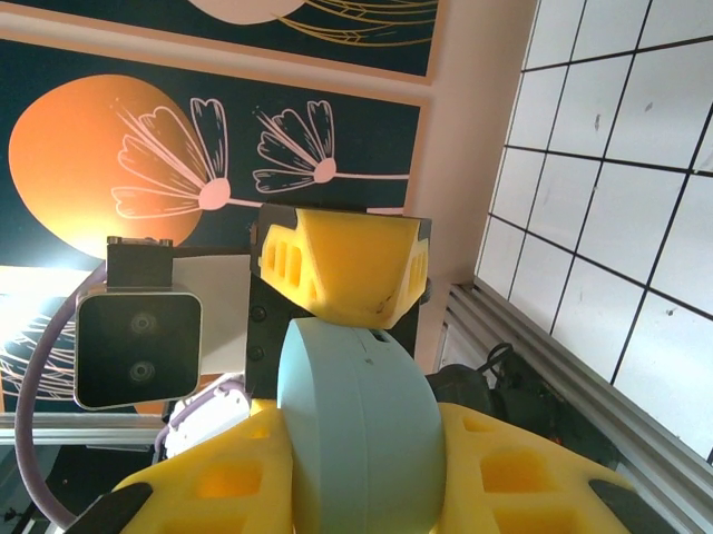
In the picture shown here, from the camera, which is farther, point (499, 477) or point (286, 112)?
point (286, 112)

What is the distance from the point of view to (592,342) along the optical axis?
439mm

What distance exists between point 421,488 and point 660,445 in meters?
0.386

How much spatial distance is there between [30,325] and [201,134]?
1.319 ft

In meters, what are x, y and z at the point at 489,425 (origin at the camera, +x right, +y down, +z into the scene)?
(0.025, 0.028, 0.081)

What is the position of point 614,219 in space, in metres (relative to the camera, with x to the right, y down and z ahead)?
(0.250, -0.050, 0.422)

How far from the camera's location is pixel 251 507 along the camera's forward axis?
0.061 m

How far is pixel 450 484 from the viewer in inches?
2.79

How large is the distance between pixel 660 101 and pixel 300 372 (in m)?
0.439

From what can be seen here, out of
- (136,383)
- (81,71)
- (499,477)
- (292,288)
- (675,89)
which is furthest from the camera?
(81,71)

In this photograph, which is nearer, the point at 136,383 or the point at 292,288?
the point at 292,288

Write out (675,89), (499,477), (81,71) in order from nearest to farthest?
(499,477), (675,89), (81,71)

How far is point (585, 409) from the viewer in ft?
1.434

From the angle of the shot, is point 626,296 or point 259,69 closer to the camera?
point 626,296

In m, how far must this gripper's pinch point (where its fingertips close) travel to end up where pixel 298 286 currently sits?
0.045

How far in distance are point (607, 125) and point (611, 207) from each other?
0.085 metres

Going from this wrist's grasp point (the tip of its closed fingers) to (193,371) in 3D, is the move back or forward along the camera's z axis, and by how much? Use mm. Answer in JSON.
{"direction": "forward", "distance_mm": 73}

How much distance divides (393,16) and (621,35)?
0.317m

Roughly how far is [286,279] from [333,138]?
58.0cm

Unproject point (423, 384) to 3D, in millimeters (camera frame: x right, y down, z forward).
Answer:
(13, 21, 84)

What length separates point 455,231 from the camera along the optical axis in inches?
29.08

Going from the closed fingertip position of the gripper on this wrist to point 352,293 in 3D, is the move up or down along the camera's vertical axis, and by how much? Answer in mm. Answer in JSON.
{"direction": "up", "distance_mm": 29}

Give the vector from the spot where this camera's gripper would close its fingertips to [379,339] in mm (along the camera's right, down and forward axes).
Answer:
(3, -19, 4)

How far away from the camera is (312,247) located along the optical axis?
110 millimetres

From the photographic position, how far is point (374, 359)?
0.277 feet

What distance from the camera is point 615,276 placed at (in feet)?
1.363

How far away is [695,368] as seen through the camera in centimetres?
33.3
